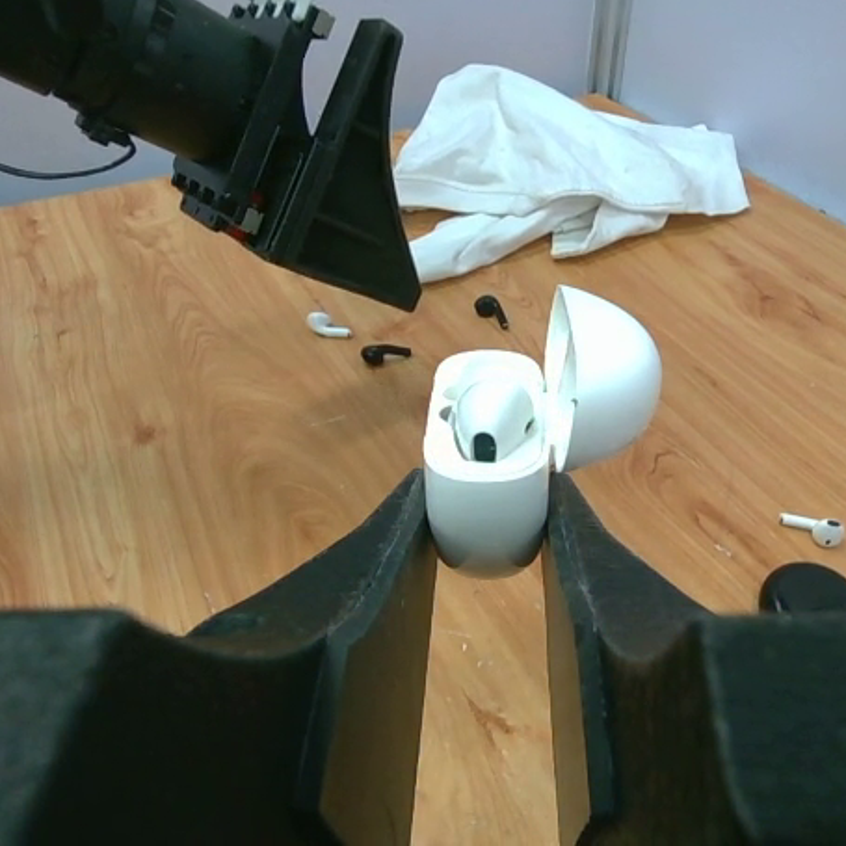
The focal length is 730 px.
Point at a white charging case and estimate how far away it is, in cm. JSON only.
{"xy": [595, 391], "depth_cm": 10.9}
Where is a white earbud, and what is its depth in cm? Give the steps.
Location: (493, 413)
Opposite edges: (452, 421), (532, 421)
Span in the image = 532 − 452 = 80 px
Physical span ≈ 1.3 cm
Distance from the camera = focal length × physical span / span in the image = 730 × 1.3 / 80 = 11.9 cm
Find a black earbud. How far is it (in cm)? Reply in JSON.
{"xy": [488, 305], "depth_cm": 51.8}
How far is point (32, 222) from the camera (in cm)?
59.3
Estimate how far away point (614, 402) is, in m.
0.110
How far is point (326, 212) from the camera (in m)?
0.289
